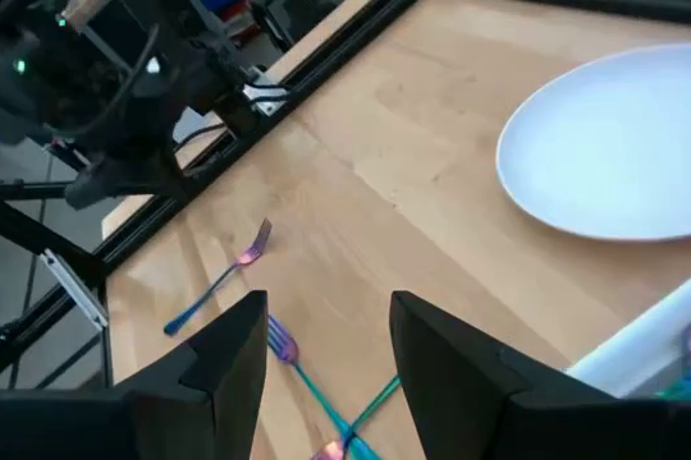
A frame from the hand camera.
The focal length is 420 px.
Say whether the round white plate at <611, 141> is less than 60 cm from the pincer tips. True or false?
True
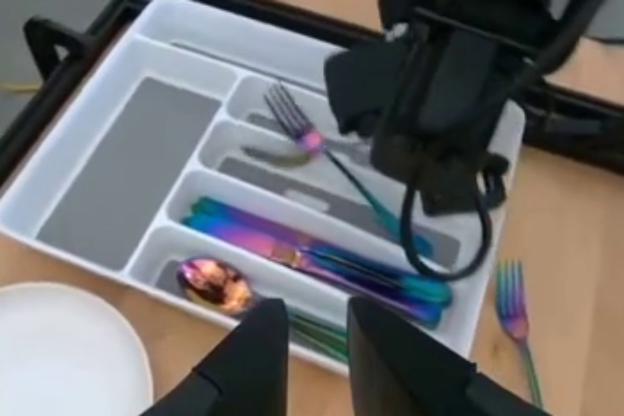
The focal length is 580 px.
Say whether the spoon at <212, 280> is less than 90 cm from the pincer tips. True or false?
True
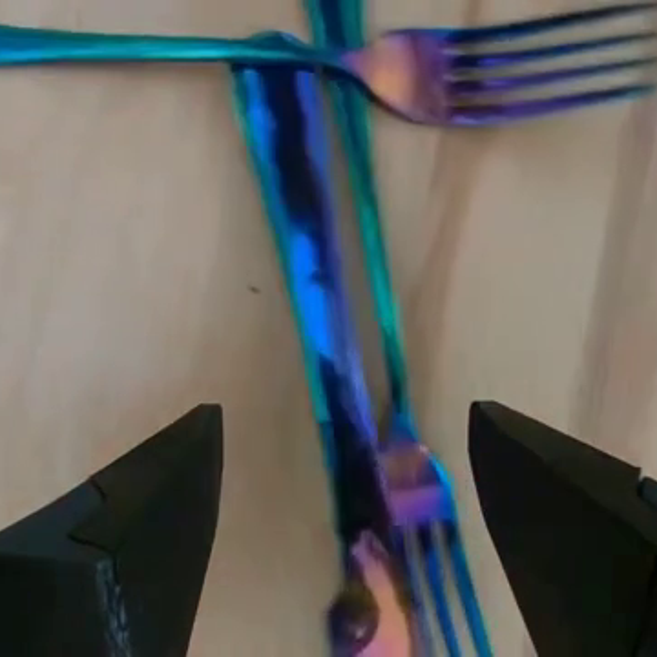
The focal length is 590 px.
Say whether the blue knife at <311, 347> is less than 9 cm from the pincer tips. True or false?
True
